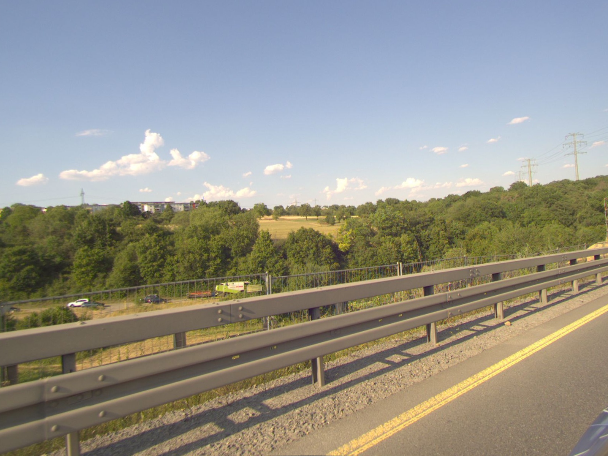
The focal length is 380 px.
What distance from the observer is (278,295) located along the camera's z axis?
60.5 m

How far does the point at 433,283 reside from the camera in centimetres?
6618

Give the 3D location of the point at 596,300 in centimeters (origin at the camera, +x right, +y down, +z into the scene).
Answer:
(572, 135, 726)

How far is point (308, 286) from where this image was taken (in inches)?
2228

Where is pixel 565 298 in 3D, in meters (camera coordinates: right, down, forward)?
(5.30, 1.37, 7.57)

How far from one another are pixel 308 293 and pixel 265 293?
6.66m

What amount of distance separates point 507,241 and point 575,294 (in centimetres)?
7529

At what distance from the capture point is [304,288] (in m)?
57.0

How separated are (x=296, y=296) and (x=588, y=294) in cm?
5097

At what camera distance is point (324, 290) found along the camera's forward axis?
57.4 m

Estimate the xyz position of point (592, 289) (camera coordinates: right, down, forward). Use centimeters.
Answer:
(662, 135, 853)

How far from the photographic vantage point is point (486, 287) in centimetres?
1121

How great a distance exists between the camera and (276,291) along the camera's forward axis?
60.1 meters

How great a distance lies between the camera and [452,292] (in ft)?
33.2

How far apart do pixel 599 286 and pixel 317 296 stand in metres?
49.9

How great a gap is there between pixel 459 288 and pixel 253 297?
5014 centimetres

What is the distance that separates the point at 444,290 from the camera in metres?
9.48
